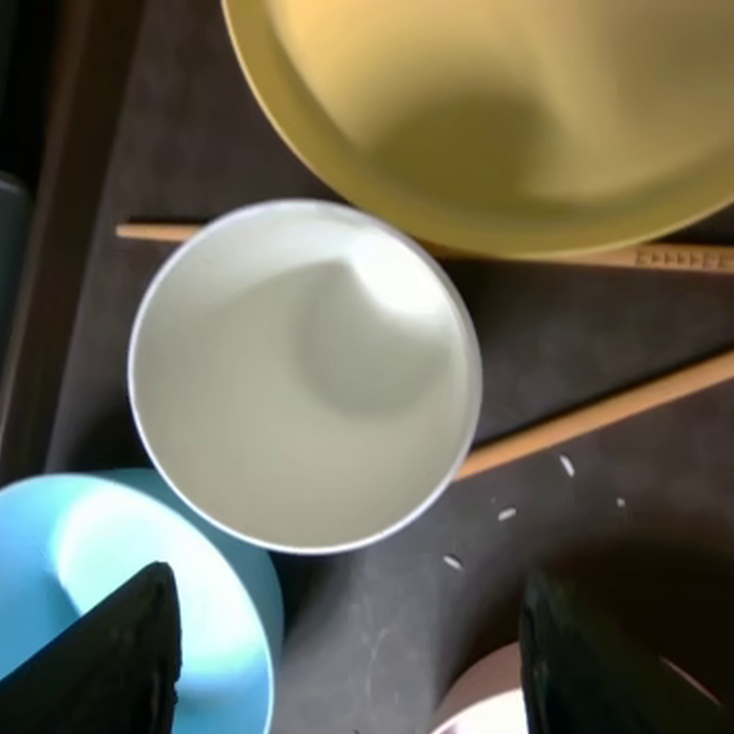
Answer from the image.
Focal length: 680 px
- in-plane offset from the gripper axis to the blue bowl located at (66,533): Left: 103 millimeters, down: 86 millimeters.
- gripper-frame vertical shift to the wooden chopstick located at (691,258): Up: 20 millimeters.
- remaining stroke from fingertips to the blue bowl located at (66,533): 131 millimeters.
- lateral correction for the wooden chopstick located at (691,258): Right.
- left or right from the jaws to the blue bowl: Left.
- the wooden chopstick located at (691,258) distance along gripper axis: 122 millimeters.
